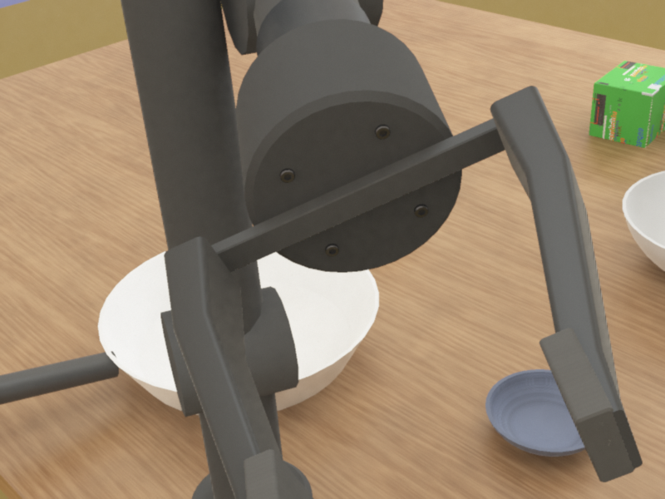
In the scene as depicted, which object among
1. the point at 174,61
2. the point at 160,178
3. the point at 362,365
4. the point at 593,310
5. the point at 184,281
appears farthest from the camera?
the point at 362,365

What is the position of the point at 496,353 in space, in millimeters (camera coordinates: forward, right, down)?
(766, 140, 88)

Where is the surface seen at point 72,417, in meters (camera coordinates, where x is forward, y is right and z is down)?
(0.728, -0.210, 0.136)

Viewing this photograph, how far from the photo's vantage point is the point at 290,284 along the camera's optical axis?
2.841 feet

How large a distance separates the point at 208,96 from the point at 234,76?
0.944 meters

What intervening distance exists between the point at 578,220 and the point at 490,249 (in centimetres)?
68.0

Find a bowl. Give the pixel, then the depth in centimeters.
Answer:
[533, 414], 69.3 centimeters

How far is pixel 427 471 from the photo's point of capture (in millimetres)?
655

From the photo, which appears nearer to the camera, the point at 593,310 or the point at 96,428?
the point at 593,310

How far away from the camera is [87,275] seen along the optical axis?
2.981 ft

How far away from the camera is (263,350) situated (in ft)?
1.663

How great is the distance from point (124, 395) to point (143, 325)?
0.278 ft

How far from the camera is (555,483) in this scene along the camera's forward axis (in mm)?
638

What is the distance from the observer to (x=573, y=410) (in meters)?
0.193

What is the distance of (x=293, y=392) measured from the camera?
2.291ft

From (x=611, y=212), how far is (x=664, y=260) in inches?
6.62

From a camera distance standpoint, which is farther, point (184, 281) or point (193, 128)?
point (193, 128)

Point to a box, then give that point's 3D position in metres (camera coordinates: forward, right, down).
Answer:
[629, 104], at (1.066, 0.353, -0.172)

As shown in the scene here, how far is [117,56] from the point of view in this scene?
147.5cm
